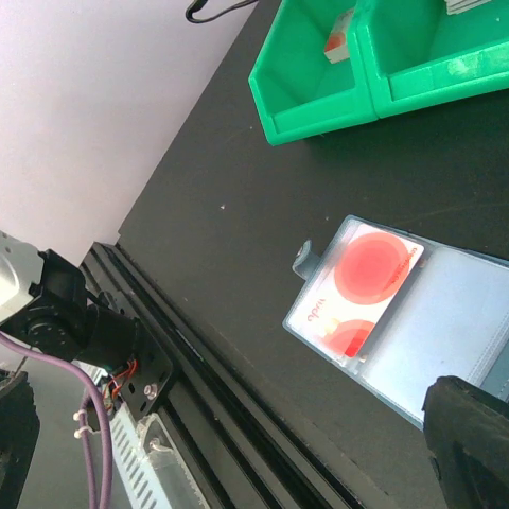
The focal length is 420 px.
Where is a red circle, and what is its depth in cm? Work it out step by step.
Pixel: (372, 270)
Opposite edges: (352, 302), (392, 234)
Span in the image = √((392 − 352)² + (302 − 234)²) = 79 px
Real span ≈ 5.3 cm
Depth = focal length × real span / span in the image = 420 × 5.3 / 79 = 28.2 cm
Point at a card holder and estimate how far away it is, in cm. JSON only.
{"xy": [467, 315], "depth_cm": 22.5}
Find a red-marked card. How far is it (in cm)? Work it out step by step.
Pixel: (348, 297)
Opposite edges: (316, 346), (389, 233)
Span in the image = √((389 − 316)² + (346 − 233)²) = 135 px
Real span ≈ 9.3 cm
Depth = focal length × real span / span in the image = 420 × 9.3 / 135 = 28.9 cm
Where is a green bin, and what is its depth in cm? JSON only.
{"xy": [336, 103], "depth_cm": 33.8}
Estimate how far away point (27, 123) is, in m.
0.637
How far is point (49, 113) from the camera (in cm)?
64.6
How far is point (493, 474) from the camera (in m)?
0.072
